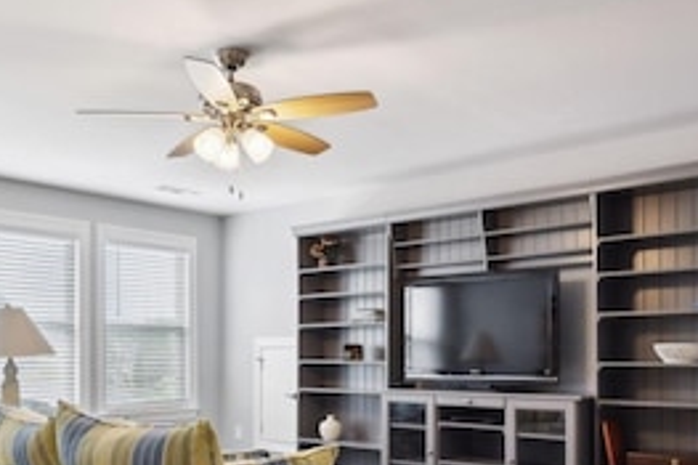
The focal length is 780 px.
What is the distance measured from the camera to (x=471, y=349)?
5175mm

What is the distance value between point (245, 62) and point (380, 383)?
3080 mm

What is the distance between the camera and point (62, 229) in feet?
19.5

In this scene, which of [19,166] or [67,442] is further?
[19,166]

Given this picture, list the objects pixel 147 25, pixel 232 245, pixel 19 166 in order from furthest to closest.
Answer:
pixel 232 245
pixel 19 166
pixel 147 25

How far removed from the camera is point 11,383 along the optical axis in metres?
3.80

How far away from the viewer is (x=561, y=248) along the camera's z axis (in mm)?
5167

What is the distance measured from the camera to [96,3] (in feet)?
9.97

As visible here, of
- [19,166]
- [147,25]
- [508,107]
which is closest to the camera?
[147,25]

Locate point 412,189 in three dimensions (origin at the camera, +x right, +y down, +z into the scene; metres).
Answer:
(0.46, -0.28, 6.11)

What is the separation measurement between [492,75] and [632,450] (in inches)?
94.4

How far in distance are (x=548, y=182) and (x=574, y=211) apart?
318 mm

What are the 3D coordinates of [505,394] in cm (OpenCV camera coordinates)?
(96, 102, 486)

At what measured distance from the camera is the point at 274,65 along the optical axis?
3662 mm

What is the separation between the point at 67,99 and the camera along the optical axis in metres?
4.06

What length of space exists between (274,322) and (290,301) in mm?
249

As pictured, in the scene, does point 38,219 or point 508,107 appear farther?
point 38,219

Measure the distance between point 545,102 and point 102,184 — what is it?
10.8ft

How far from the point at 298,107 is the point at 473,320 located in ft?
7.98

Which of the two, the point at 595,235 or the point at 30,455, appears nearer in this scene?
the point at 30,455

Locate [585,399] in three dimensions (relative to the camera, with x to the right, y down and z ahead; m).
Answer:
(1.37, 1.00, 4.60)

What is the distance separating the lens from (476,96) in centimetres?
424

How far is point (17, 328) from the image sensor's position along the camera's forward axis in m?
3.93
